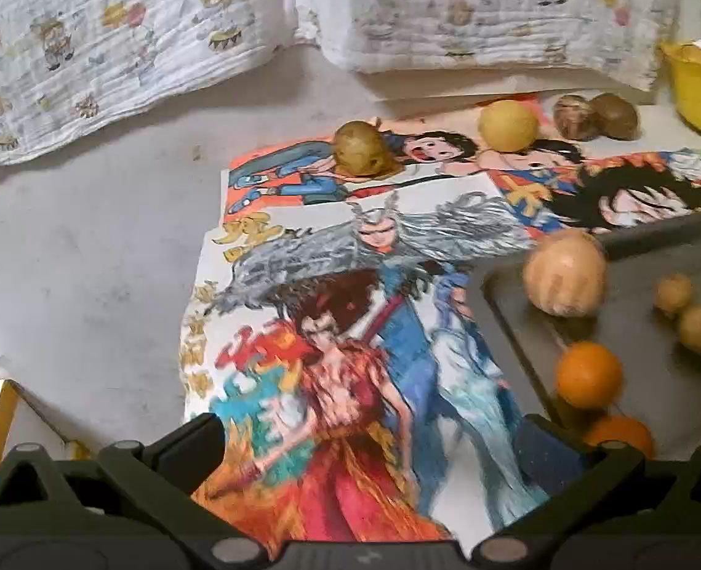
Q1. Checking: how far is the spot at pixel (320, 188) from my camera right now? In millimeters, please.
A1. 427 mm

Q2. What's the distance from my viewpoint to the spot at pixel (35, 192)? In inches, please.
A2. 19.2 in

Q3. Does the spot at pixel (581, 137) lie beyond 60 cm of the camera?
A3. No

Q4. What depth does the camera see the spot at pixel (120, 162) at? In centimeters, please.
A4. 49.1 cm

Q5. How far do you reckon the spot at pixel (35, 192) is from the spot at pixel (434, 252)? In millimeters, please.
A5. 514 mm

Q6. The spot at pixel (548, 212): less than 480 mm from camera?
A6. Yes

